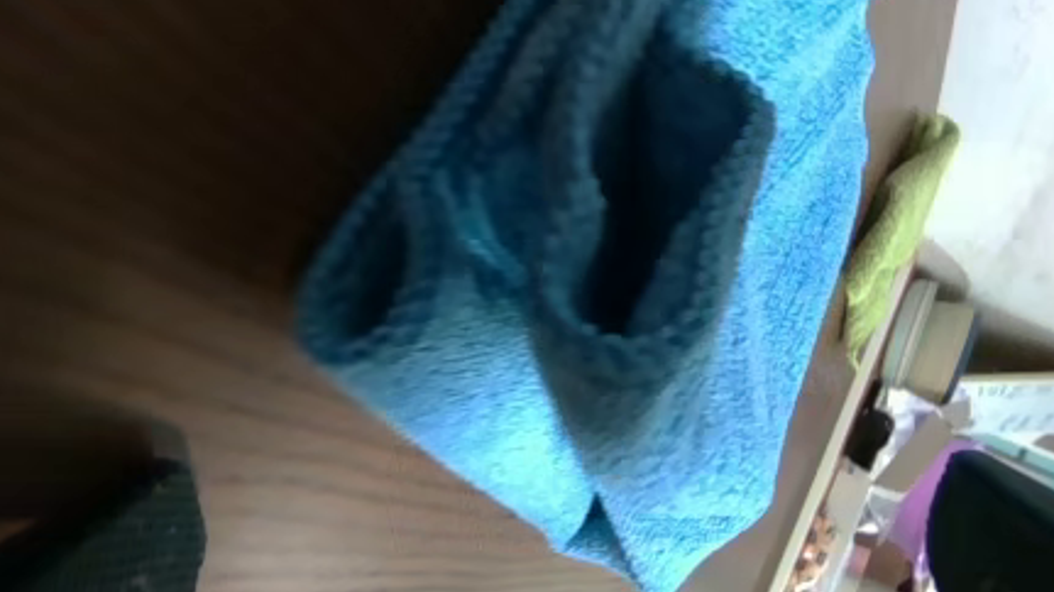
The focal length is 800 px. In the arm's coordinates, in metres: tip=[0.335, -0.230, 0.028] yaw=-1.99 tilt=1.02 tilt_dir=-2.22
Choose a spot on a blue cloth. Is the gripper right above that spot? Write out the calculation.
Blue cloth: pixel (573, 275)
Where the gripper would land: (398, 412)
Gap right in the picture: about 0.011 m
Gap up in the picture: about 0.026 m
Picture right, in the arm's axes = (cos(yaw), sin(yaw)) = (cos(-1.99), sin(-1.99)) = (-0.407, -0.913)
Picture up, in the arm's axes = (-sin(yaw), cos(yaw)) = (0.913, -0.407)
Move = gap right * picture right + gap up * picture up = 0.011 * (-0.407, -0.913) + 0.026 * (0.913, -0.407) = (0.019, -0.021) m
Target = tip + move = (0.335, -0.230) + (0.019, -0.021) = (0.354, -0.251) m
Length of the move = sqrt(0.019^2 + (-0.021)^2) = 0.028 m
Lined up (within 0.02 m)? 0.028 >= 0.02, so no
